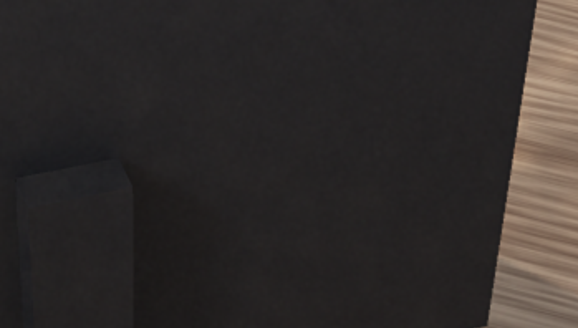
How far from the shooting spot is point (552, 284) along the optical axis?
1.374 m

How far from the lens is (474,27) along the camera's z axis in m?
1.055

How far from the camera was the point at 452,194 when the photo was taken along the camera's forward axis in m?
1.129

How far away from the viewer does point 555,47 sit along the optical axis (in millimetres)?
1605

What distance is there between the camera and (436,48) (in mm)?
1054
